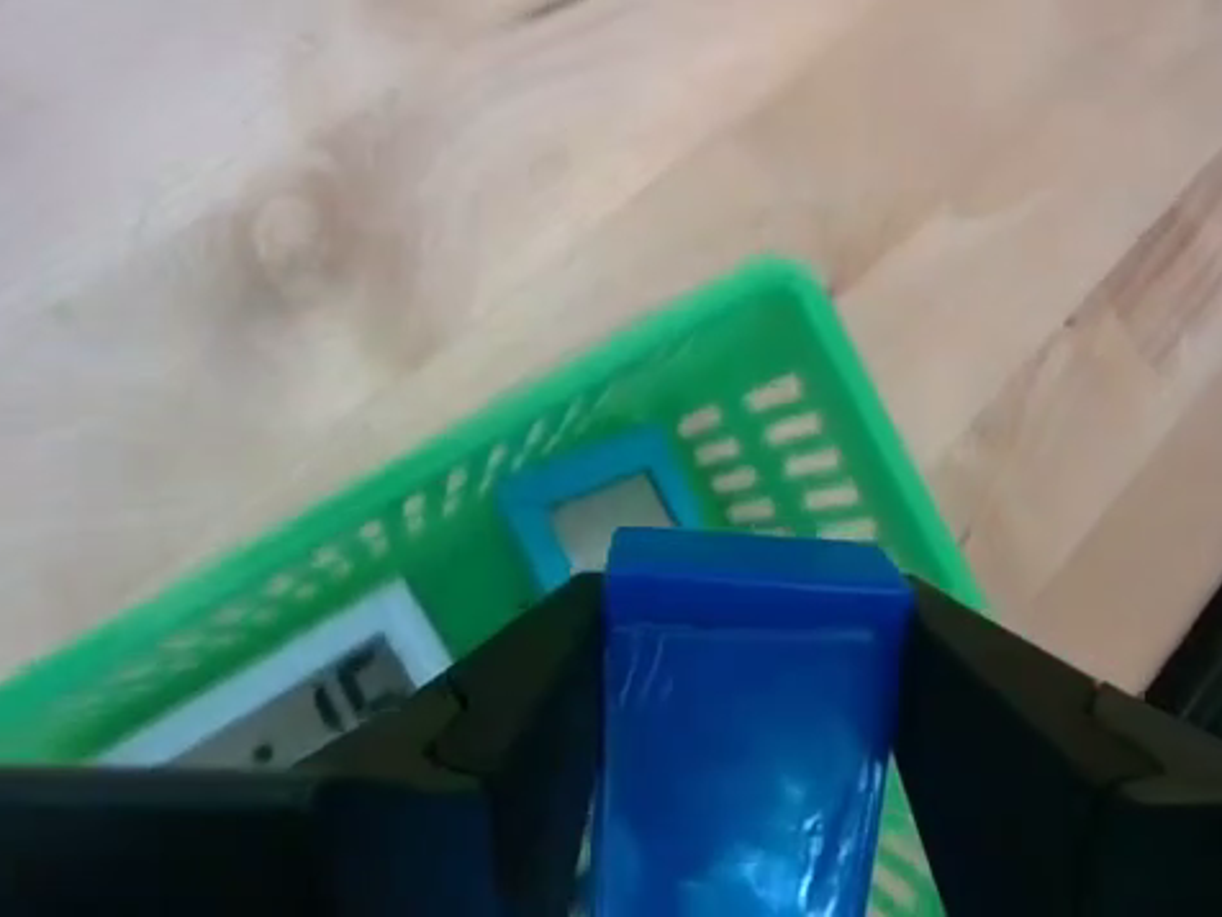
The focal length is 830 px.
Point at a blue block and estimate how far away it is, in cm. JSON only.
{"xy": [758, 622], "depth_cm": 9.1}
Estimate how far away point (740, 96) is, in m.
0.202
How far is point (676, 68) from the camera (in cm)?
19.5
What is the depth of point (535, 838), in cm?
7.1
